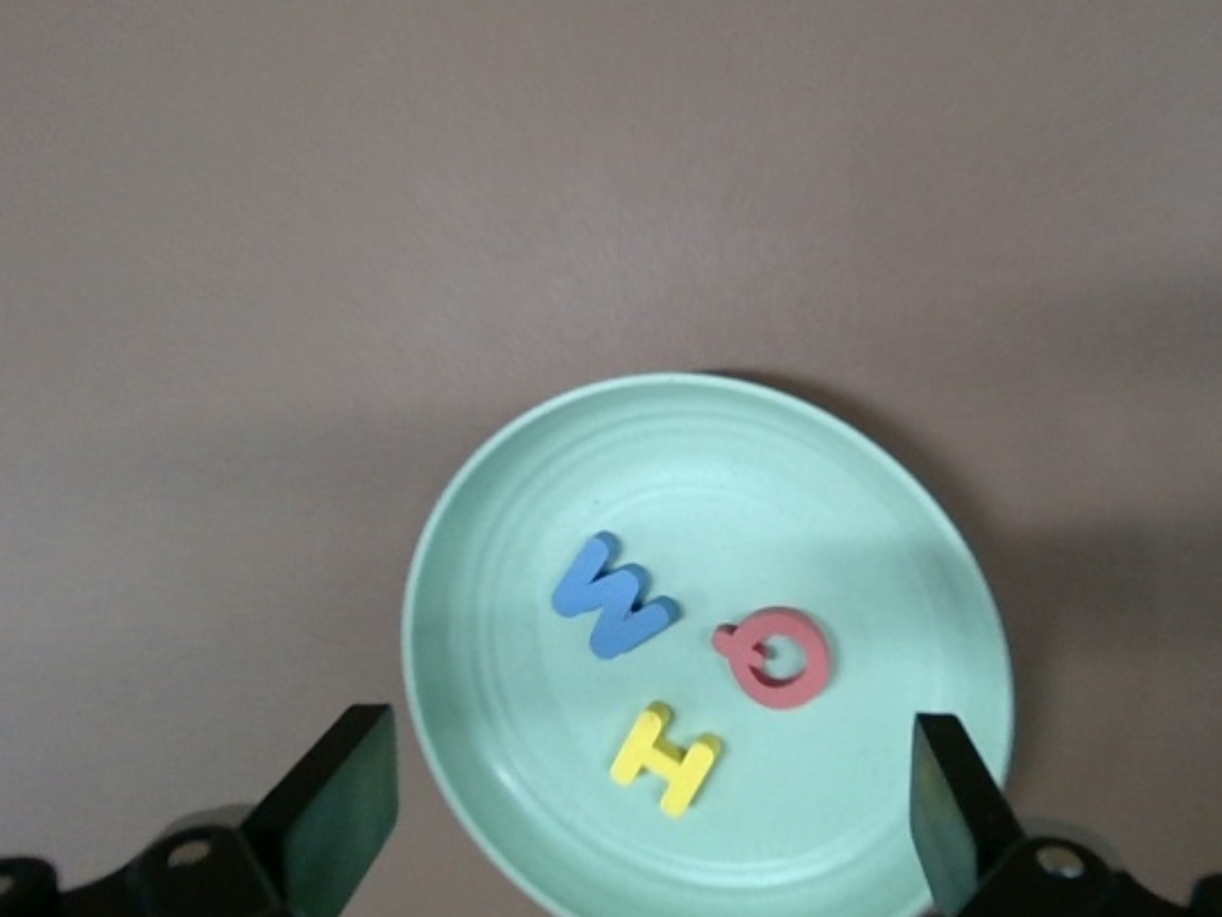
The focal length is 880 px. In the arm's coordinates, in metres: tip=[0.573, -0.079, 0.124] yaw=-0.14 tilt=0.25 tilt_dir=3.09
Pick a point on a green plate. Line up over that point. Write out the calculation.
Green plate: at (752, 503)
Where the gripper would land: (774, 572)
Gap right in the image ≈ -0.007 m
Gap up in the image ≈ 0.023 m
Image right, in the arm's axes = (cos(yaw), sin(yaw)) = (cos(-0.14), sin(-0.14)) = (0.990, -0.140)
Image up, in the arm's axes = (-sin(yaw), cos(yaw)) = (0.140, 0.990)
Move = gap right × image right + gap up × image up = -0.007 × (0.990, -0.140) + 0.023 × (0.140, 0.990) = (-0.004, 0.024) m
New position = tip + move = (0.573, -0.079) + (-0.004, 0.024) = (0.569, -0.055) m
Distance to move = √((-0.004)² + 0.024²) = 0.024 m
Already lined up (within 0.02 m)? 0.024 ≥ 0.02, so no
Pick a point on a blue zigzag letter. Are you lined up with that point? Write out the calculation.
Blue zigzag letter: at (584, 589)
Where the gripper would land: (774, 572)
Gap right in the image ≈ -0.065 m
Gap up in the image ≈ -0.008 m
Image right, in the arm's axes = (cos(yaw), sin(yaw)) = (cos(-0.14), sin(-0.14)) = (0.990, -0.140)
Image up, in the arm's axes = (-sin(yaw), cos(yaw)) = (0.140, 0.990)
Move = gap right × image right + gap up × image up = -0.065 × (0.990, -0.140) + (-0.008) × (0.140, 0.990) = (-0.065, 0.001) m
New position = tip + move = (0.573, -0.079) + (-0.065, 0.001) = (0.508, -0.078) m
Distance to move = √((-0.065)² + 0.001²) = 0.065 m
Lined up (within 0.02 m)? 0.065 ≥ 0.02, so no
